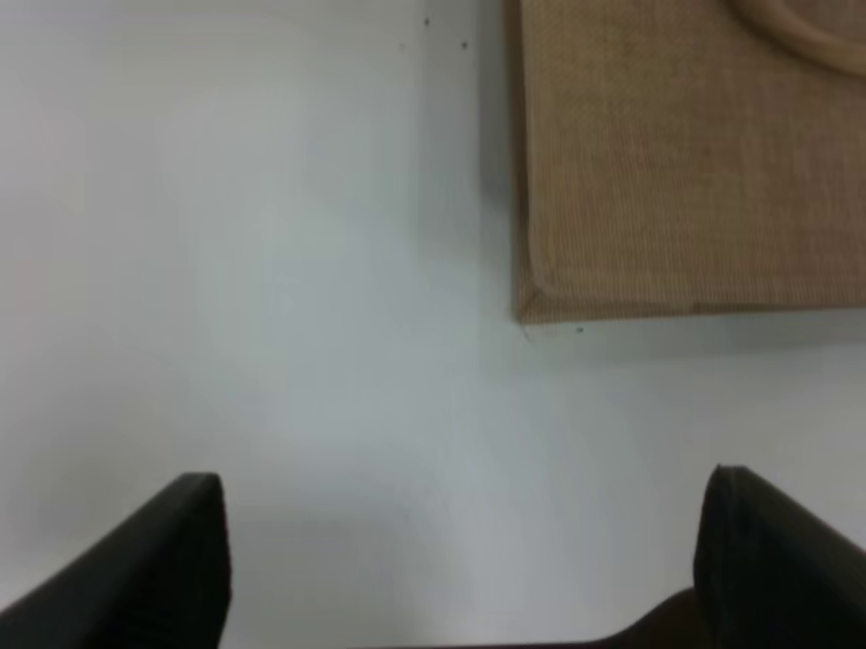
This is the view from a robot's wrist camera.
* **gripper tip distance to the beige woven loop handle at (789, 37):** 35 cm
